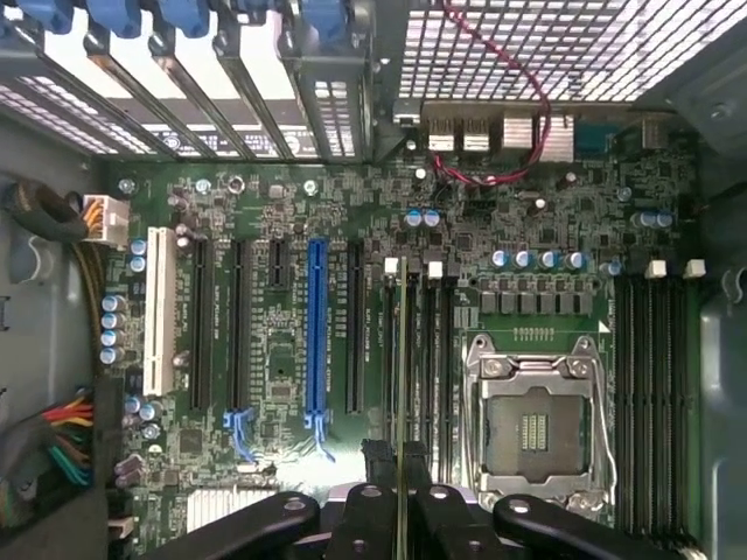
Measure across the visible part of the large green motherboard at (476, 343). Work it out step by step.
Real size ~ 26.5 cm
Endpoints: (176, 356), (676, 336)
Size in the image = sqrt((676 - 176)**2 + (356 - 336)**2) = 500 px
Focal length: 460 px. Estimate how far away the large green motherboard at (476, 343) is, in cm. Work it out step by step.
Distance from the camera = focal length * real size / size in the image = 460 * 26.5 / 500 = 24.4 cm
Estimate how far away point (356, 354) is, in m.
0.242
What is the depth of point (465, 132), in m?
0.234
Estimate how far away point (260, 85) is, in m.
0.162
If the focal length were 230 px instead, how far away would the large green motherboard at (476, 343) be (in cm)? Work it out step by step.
Distance from the camera = focal length * real size / size in the image = 230 * 26.5 / 500 = 12.2 cm
